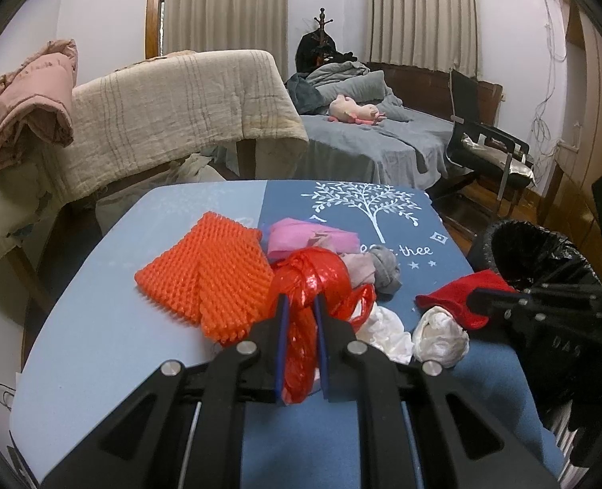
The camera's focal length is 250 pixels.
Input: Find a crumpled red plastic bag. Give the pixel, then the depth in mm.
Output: (312, 279), 129 mm
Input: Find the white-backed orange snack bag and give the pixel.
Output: can't see any white-backed orange snack bag
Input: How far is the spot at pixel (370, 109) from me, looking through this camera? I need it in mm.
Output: 1137 mm
